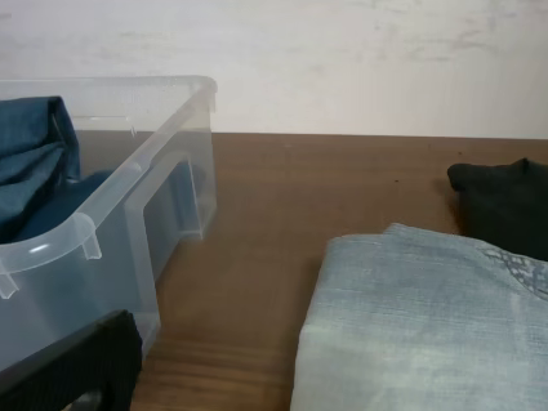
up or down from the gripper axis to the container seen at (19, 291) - Down.
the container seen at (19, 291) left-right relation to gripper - Left.
